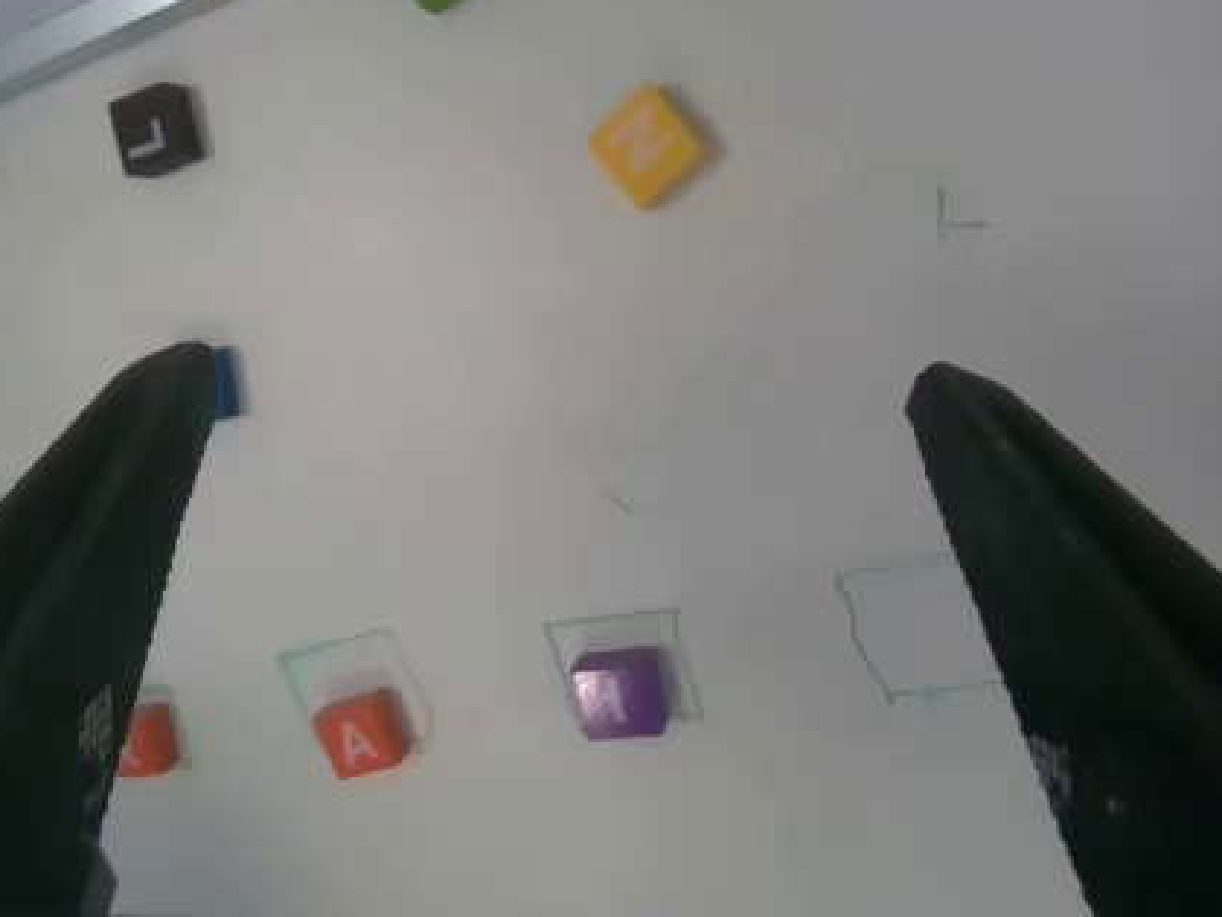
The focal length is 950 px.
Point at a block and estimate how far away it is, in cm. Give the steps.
Location: (647, 144)
Edges: (614, 110), (675, 181)
Span in the image = sqrt((675 - 614)**2 + (181 - 110)**2) = 94 px
Actual span ~ 3.1 cm
Depth = focal length * actual span / span in the image = 950 * 3.1 / 94 = 31.3 cm
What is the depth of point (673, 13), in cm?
31.7
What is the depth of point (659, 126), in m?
0.309
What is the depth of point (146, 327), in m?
0.408
